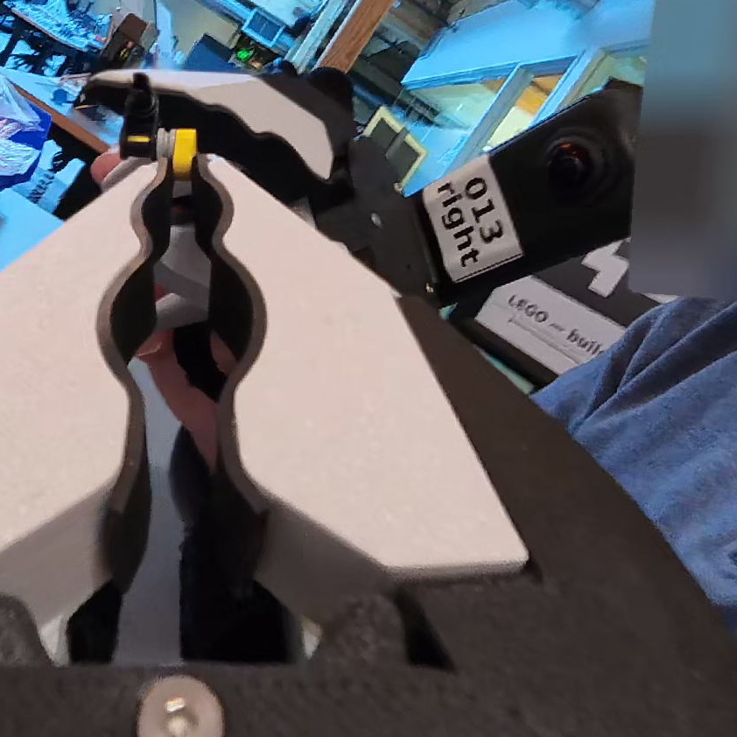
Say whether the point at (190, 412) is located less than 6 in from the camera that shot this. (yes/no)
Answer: no
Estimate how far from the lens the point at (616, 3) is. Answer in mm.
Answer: 4487 mm
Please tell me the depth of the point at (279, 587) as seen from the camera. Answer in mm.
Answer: 80 mm
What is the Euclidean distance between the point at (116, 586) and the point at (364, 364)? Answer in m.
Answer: 0.276 m
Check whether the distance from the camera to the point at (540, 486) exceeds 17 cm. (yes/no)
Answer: no
